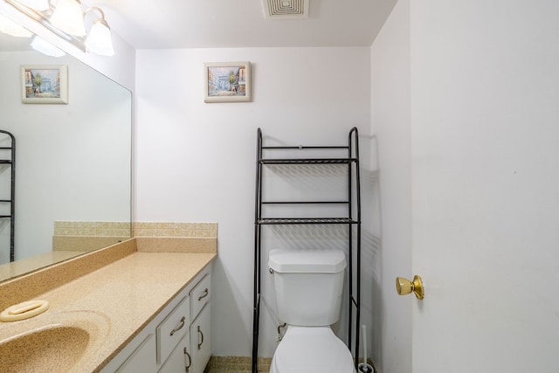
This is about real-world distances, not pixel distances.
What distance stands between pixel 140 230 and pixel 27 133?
2.97ft

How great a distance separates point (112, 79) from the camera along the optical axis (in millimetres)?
1519

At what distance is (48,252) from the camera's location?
1105 mm

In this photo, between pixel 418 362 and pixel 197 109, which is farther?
pixel 197 109

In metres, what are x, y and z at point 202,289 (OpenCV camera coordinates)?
(-0.49, 0.66, 1.47)

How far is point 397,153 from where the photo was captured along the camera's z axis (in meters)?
1.30

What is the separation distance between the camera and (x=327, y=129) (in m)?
1.69

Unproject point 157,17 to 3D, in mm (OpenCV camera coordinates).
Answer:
(-741, -1025, 1395)

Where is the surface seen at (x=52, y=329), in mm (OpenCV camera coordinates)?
(-798, 504, 808)

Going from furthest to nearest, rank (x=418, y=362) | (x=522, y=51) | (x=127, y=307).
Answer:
(x=127, y=307), (x=418, y=362), (x=522, y=51)

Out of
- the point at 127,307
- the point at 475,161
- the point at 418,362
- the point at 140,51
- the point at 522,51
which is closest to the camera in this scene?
the point at 522,51

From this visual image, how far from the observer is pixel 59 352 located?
801 millimetres

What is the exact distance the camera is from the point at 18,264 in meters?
0.98

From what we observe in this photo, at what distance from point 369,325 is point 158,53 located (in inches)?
99.4

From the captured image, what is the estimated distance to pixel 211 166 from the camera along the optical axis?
171 cm

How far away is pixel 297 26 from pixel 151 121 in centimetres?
122

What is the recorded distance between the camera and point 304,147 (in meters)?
1.66

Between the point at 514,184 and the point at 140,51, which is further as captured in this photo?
the point at 140,51

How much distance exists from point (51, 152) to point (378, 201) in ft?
6.09

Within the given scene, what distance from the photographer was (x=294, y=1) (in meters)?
1.24

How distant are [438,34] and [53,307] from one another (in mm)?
1610

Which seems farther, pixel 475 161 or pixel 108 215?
pixel 108 215

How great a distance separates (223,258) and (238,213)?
1.15 ft
